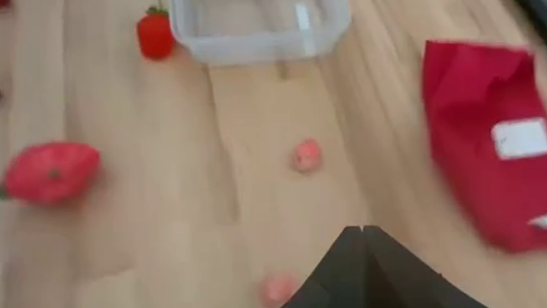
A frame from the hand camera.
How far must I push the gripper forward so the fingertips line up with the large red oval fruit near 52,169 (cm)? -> About 19.3 cm, forward only.
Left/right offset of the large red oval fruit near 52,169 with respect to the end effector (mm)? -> 223 mm left or so.
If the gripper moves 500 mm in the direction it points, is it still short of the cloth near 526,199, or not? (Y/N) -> N
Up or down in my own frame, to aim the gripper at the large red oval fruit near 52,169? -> The gripper should go down.
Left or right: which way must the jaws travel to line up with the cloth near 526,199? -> Right, that's it.
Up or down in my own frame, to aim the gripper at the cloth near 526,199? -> It's down.
